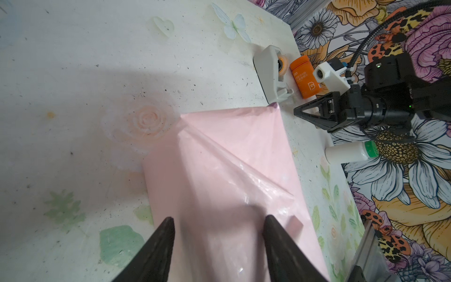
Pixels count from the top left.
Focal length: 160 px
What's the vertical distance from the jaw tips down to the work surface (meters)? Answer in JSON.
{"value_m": 0.115}

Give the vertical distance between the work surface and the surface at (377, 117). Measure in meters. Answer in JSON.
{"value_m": 0.150}

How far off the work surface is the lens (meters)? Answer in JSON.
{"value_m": 0.203}

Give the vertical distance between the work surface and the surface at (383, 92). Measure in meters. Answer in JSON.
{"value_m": 0.166}

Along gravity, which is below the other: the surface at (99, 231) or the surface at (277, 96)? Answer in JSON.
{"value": "surface at (99, 231)"}

